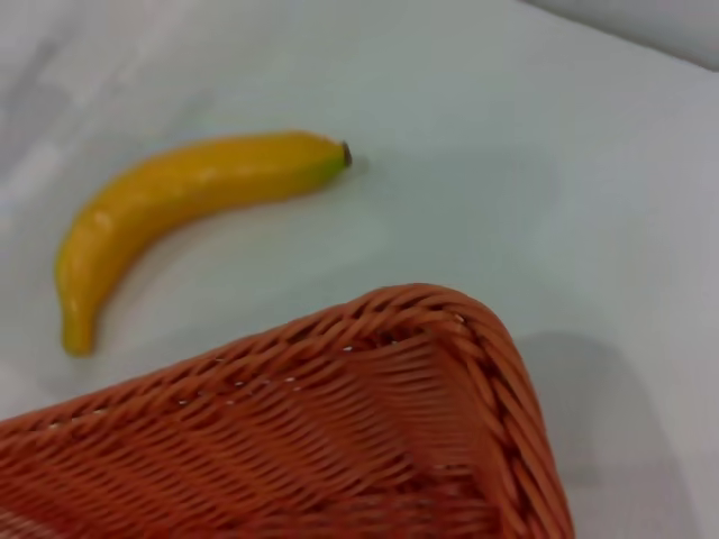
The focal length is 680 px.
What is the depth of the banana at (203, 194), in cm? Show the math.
Physical span ≈ 14.6 cm
Edge pixels: (58, 297), (292, 131)
Span in the image = √((292 − 58)² + (297 − 131)²) = 287 px
Depth = focal length × physical span / span in the image = 680 × 14.6 / 287 = 34.6 cm
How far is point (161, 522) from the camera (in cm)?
28.9
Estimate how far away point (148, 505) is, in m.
0.282
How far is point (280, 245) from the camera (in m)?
0.366
